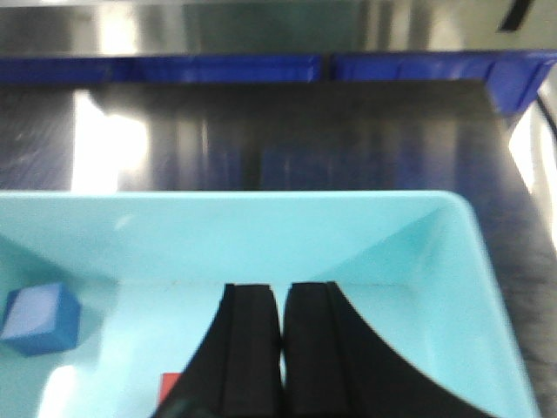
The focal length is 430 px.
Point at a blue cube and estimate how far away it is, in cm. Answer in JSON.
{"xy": [41, 317], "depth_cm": 27.2}
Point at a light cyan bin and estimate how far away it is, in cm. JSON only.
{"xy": [148, 260], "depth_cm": 30.3}
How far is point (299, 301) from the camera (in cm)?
9.8
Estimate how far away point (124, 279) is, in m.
0.32
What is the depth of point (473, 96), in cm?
46.6
